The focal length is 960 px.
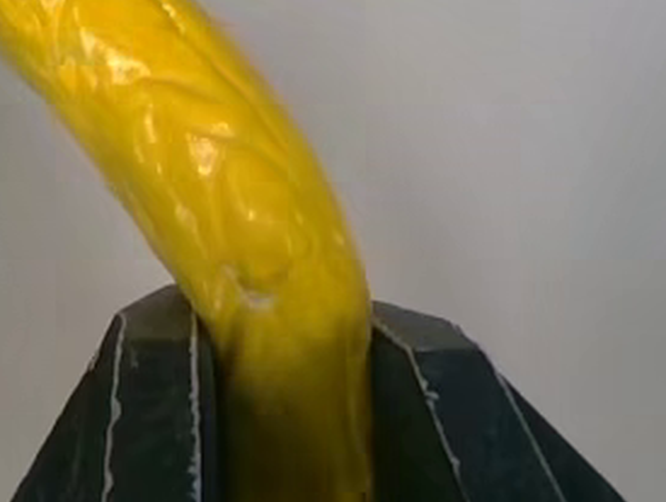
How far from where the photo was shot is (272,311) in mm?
77

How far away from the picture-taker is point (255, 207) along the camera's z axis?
0.254 feet

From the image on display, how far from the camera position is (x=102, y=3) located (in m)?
0.080

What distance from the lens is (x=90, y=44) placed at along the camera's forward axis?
80mm

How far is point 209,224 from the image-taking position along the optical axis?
0.077 meters

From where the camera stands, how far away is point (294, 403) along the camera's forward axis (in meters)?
0.077

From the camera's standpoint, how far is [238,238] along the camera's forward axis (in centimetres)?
7.7

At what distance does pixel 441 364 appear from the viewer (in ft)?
0.248
